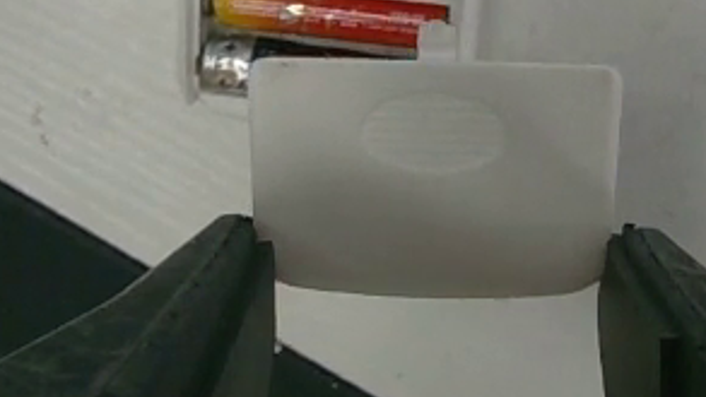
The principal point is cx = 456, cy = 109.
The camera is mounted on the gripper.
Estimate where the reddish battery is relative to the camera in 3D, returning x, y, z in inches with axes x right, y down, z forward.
(-0.8, -0.7, 7.3)

